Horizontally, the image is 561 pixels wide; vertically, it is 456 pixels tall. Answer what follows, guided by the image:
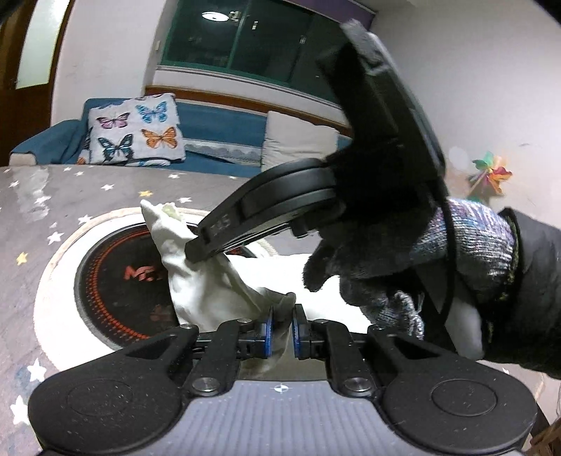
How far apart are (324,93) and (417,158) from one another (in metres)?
2.996

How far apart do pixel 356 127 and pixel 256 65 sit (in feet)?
9.024

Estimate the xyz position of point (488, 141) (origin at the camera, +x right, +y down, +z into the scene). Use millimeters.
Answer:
(1323, -670, 1179)

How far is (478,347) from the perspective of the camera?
0.367 feet

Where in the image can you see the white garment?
(210, 281)

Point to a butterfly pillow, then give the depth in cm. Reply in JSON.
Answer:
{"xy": [135, 130], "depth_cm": 125.7}

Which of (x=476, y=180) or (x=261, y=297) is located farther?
(x=476, y=180)

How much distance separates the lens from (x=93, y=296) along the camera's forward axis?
0.216 m

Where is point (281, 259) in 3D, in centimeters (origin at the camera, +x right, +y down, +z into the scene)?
(-0.3, 1.9, 36.2)

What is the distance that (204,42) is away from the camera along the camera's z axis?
6.115 ft

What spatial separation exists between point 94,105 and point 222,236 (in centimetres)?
191.4

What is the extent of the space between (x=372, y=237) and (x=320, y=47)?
3.029 m

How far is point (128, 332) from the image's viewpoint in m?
0.202

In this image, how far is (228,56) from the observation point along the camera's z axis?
2.029 meters

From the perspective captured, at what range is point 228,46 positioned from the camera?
196.7 centimetres

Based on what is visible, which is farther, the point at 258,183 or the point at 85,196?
the point at 85,196

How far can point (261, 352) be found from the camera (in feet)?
0.312

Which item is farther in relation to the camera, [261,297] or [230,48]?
[230,48]

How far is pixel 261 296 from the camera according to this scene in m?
0.172
